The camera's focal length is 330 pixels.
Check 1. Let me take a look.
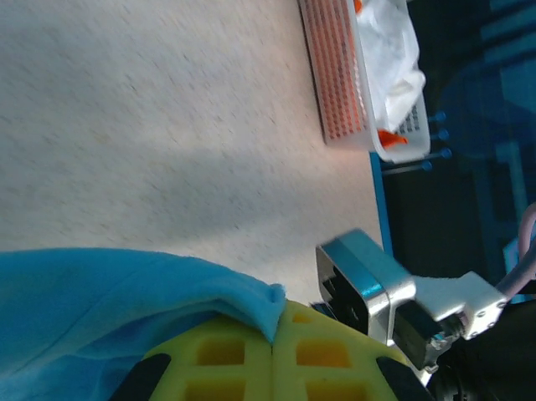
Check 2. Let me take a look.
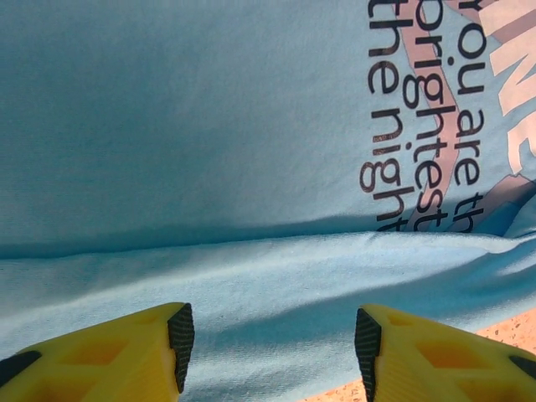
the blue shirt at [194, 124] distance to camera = 10.9 cm
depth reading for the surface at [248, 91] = 11.2 cm
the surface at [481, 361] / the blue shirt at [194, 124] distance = 9.8 cm
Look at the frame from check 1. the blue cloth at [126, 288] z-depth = 8.0 cm
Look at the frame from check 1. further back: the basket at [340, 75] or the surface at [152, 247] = The basket at [340, 75]
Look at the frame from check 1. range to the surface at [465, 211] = 62.3 cm
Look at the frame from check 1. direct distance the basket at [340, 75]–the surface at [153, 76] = 28.8 cm
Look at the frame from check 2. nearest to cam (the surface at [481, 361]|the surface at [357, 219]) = The surface at [481, 361]
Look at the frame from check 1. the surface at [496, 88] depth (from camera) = 57.4 cm
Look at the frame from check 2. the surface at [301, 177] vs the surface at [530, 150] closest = The surface at [301, 177]
